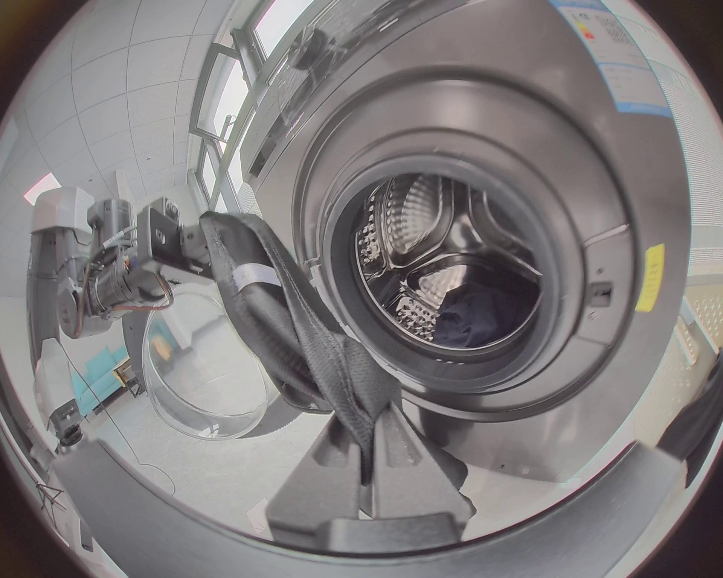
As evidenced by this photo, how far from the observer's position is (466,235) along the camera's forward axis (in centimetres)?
40.2

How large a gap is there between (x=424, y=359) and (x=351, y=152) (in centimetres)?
33.5

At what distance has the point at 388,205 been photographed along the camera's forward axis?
0.508m

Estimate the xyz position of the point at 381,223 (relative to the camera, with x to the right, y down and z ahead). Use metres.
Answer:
(0.057, -0.187, 0.543)

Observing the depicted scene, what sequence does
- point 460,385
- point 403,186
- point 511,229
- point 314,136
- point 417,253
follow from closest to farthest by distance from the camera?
point 314,136, point 460,385, point 511,229, point 403,186, point 417,253

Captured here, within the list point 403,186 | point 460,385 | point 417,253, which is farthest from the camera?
point 417,253

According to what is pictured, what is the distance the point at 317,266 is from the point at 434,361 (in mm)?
268

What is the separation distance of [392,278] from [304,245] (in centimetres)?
31.7

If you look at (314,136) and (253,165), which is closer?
(314,136)

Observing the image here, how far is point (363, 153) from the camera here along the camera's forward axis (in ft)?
0.610

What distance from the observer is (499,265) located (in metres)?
0.386

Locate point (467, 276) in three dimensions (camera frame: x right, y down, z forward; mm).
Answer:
(260, -31, 447)

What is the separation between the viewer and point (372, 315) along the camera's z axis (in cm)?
37.9

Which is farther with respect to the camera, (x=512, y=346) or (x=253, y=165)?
(x=253, y=165)

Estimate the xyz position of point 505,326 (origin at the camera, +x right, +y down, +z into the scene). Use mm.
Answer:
(262, 68, 305)

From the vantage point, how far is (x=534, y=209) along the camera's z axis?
0.365 feet

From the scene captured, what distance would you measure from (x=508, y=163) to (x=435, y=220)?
34.0cm

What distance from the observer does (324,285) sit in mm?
355

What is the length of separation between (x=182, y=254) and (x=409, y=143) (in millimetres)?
224

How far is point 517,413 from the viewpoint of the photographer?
196 millimetres

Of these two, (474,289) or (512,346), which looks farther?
(474,289)

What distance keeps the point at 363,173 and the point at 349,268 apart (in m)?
0.184

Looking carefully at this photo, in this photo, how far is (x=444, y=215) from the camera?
0.415 metres
